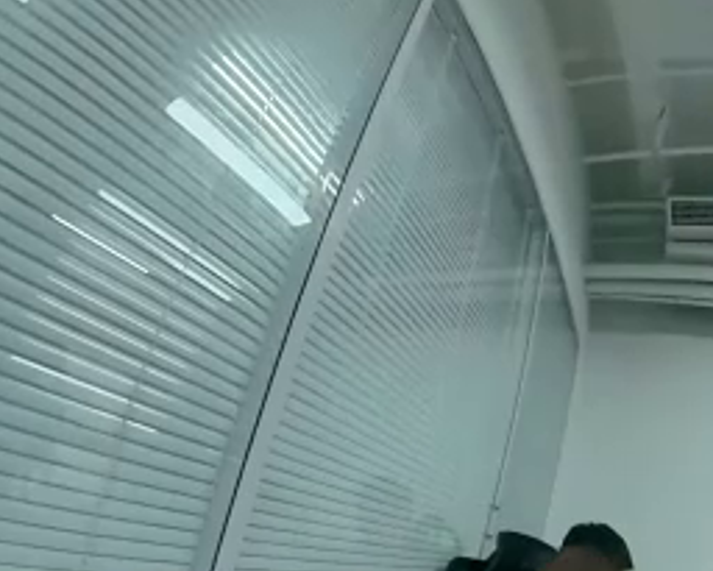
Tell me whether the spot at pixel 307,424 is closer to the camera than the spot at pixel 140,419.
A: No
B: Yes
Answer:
A: No
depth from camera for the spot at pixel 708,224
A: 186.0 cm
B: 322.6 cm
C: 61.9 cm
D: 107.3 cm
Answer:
A: 186.0 cm
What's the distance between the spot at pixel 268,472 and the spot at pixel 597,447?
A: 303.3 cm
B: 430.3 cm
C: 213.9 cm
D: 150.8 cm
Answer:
C: 213.9 cm
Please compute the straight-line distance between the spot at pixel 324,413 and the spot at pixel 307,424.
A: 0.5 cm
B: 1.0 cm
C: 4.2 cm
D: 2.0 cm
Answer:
C: 4.2 cm
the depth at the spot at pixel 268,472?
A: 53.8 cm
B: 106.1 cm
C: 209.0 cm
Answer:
A: 53.8 cm
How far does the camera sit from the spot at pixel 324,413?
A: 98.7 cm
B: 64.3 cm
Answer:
B: 64.3 cm
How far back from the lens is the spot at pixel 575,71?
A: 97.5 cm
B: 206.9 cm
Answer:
B: 206.9 cm
